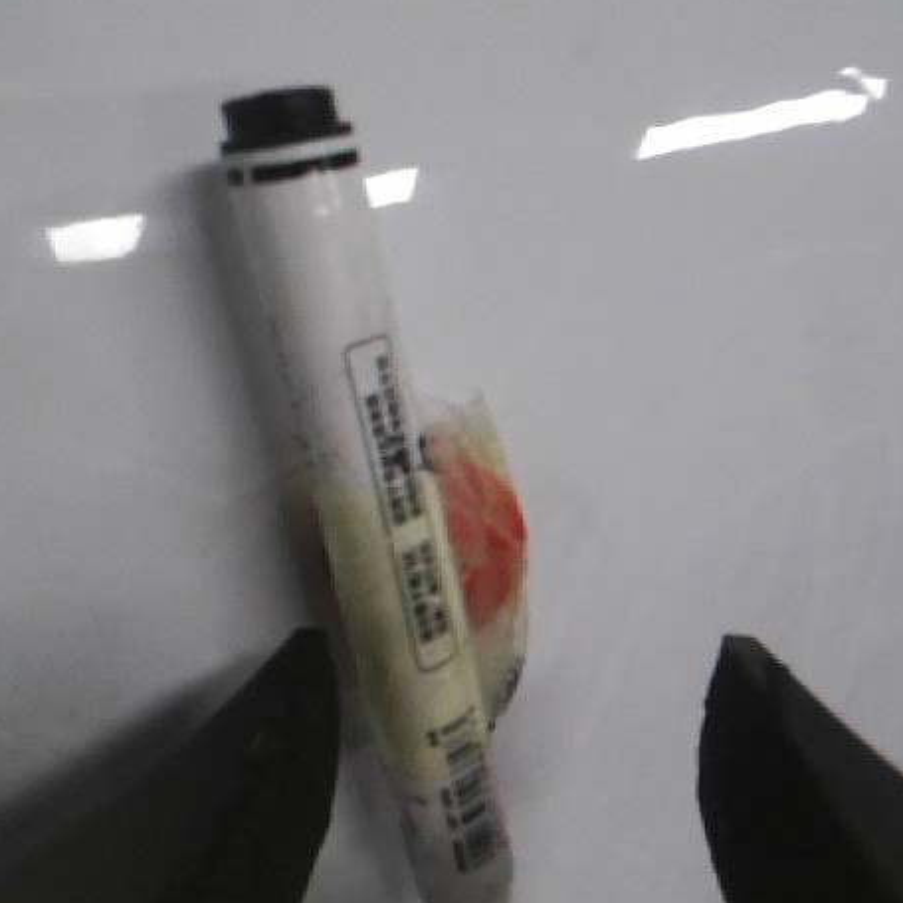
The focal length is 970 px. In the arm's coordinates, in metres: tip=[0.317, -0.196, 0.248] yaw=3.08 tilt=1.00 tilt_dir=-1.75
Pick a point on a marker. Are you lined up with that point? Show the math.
Marker: at (361, 503)
Going straight down, the gripper lands at: (492, 758)
Gap right in the image ~ -0.023 m
Gap up in the image ~ 0.019 m
Image right, in the arm's axes = (cos(yaw), sin(yaw)) = (cos(3.08), sin(3.08)) = (-0.998, 0.062)
Image up, in the arm's axes = (-sin(yaw), cos(yaw)) = (-0.062, -0.998)
Move = gap right * image right + gap up * image up = -0.023 * (-0.998, 0.062) + 0.019 * (-0.062, -0.998) = (0.022, -0.020) m
New position = tip + move = (0.317, -0.196) + (0.022, -0.020) = (0.339, -0.216) m
Length of the move = sqrt(0.022**2 + (-0.020)**2) = 0.030 m
Lined up (within 0.02 m)? 0.030 >= 0.02, so no
